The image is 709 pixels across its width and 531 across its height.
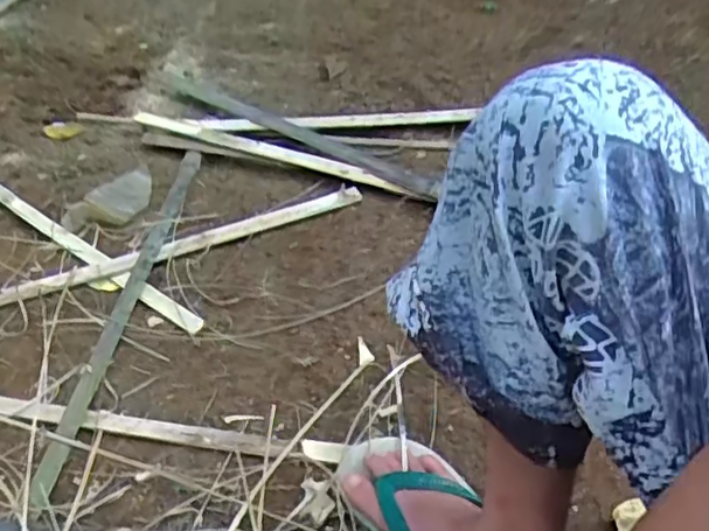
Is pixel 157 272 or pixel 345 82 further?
pixel 345 82

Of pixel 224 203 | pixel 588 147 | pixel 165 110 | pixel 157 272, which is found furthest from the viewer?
pixel 165 110

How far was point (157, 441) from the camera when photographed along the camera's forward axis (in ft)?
2.675

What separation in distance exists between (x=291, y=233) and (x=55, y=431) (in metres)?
0.406

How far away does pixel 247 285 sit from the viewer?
38.06 inches

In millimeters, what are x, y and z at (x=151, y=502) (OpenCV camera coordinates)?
(-219, 255, 767)

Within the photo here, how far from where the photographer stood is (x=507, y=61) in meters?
1.333

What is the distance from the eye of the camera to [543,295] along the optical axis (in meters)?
0.443

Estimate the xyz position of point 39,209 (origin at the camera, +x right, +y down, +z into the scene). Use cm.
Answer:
(-49.0, -8.7, 110.4)

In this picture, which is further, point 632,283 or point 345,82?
point 345,82

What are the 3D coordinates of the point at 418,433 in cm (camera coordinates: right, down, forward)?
(7.4, 19.4, 82.5)

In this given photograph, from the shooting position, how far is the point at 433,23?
4.796ft

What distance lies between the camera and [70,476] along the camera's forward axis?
0.792 metres

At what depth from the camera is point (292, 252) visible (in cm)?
100.3

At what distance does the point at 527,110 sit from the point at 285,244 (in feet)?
2.088

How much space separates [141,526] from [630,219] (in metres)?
0.593

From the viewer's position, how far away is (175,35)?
1490 mm

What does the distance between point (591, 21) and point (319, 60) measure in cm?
55.9

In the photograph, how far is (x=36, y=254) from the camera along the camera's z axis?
3.282 ft

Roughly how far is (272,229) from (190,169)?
0.210 metres

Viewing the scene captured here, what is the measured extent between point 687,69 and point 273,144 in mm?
684

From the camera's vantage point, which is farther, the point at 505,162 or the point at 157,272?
the point at 157,272

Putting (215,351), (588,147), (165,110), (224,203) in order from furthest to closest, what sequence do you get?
(165,110) > (224,203) > (215,351) > (588,147)
